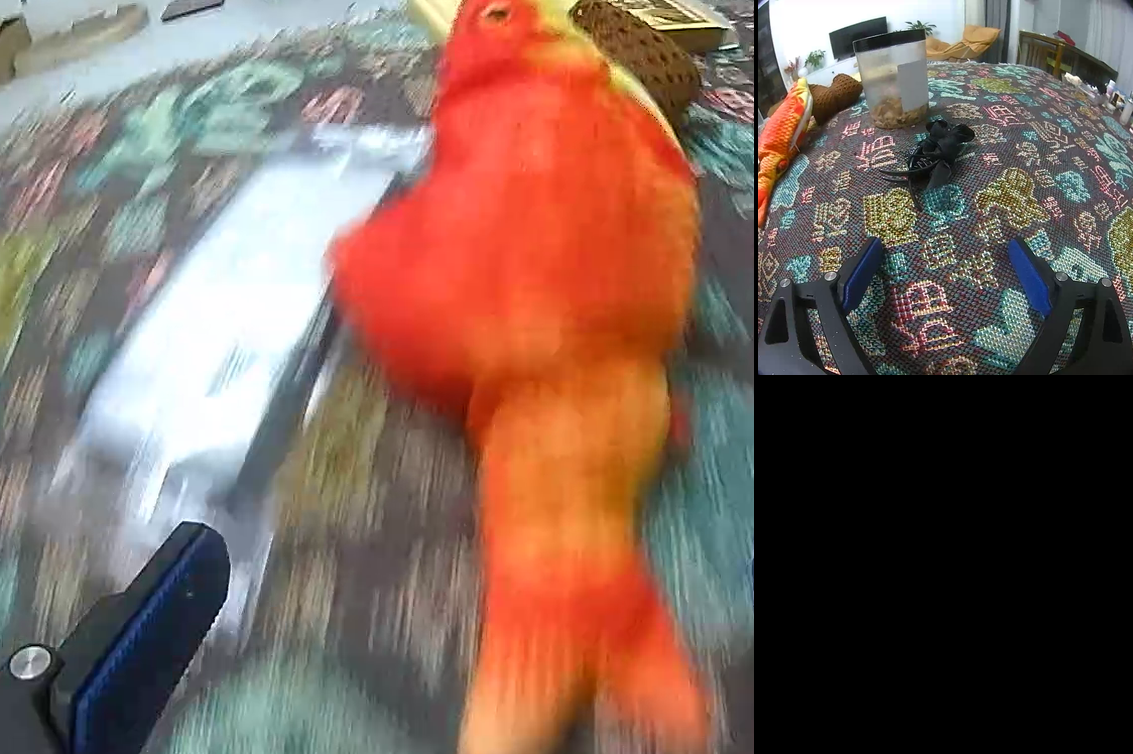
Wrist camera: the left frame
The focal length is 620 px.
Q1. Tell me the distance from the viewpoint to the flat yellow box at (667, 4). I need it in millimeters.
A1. 312

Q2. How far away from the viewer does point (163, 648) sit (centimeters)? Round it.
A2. 9

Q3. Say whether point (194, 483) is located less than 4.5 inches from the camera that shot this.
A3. no

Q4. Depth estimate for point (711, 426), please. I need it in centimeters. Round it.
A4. 16

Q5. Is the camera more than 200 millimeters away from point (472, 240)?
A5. no

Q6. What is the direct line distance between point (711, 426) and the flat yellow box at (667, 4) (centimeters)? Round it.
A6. 31

